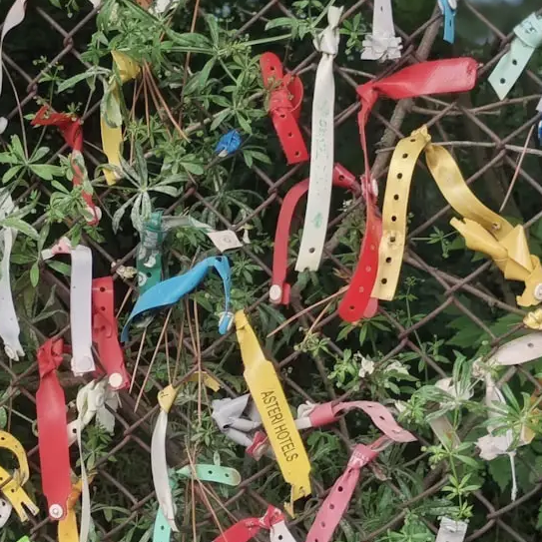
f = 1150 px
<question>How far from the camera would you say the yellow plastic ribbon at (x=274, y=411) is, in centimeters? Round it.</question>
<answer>73cm</answer>
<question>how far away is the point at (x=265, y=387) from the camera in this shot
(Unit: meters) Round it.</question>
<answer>0.73m</answer>
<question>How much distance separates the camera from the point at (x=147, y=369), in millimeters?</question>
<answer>765mm</answer>
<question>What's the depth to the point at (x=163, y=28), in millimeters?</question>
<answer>720mm</answer>
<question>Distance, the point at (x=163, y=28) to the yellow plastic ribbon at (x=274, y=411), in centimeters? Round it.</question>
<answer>25cm</answer>
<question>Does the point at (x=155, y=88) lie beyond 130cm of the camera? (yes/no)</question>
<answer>no</answer>
